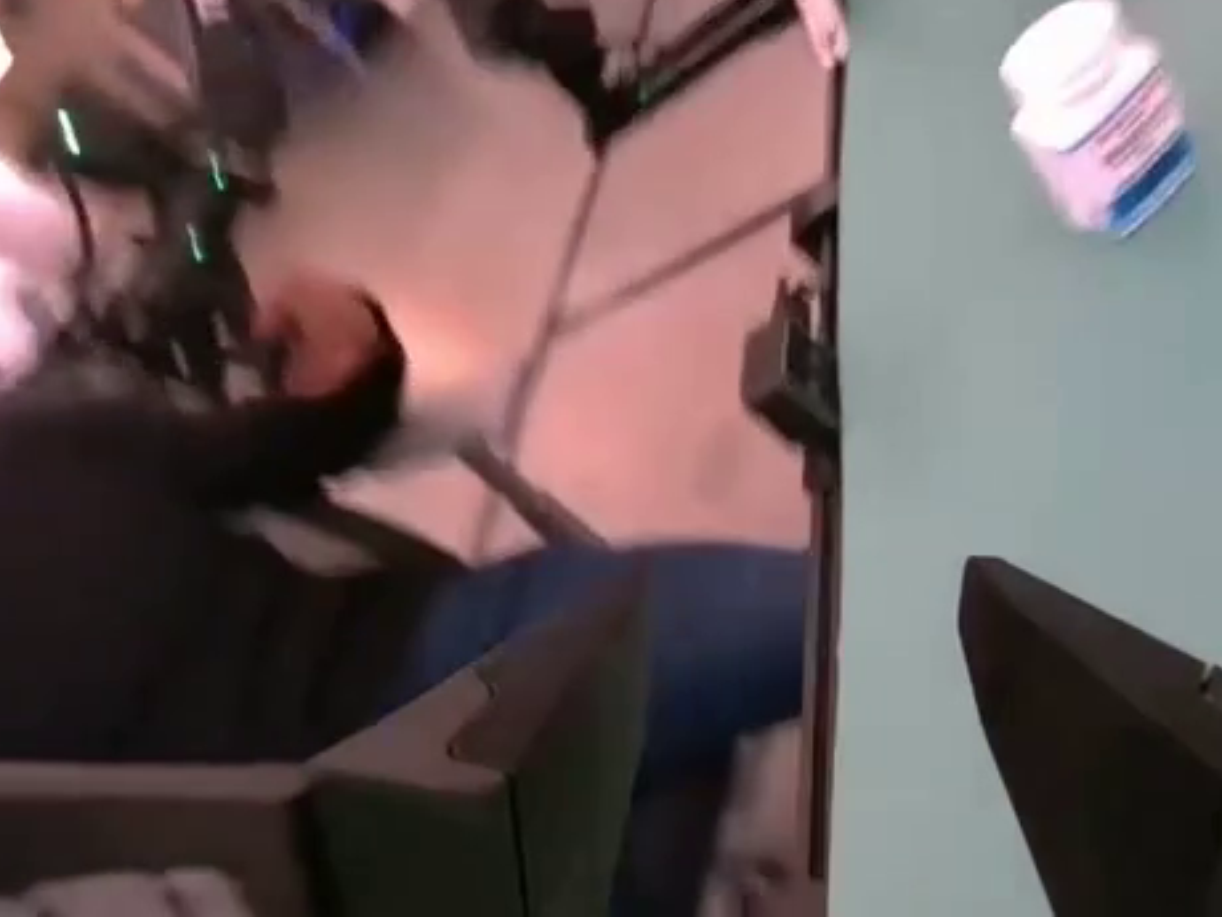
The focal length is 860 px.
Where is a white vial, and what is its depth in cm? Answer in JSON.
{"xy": [1098, 120], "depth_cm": 31.9}
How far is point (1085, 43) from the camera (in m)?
0.309
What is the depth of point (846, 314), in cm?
44.1
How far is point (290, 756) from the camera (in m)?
0.456
